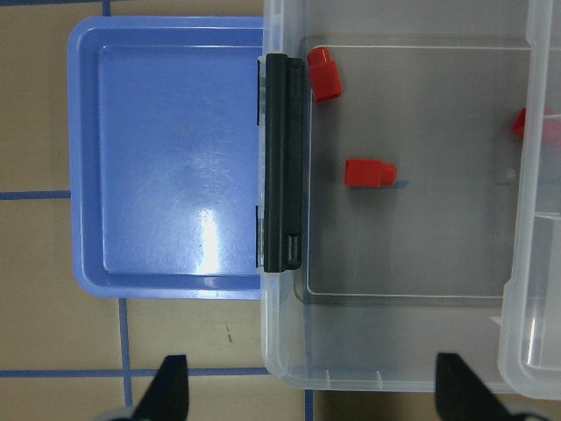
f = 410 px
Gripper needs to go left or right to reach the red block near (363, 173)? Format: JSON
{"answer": "right"}

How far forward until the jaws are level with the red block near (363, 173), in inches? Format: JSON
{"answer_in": 12.4}

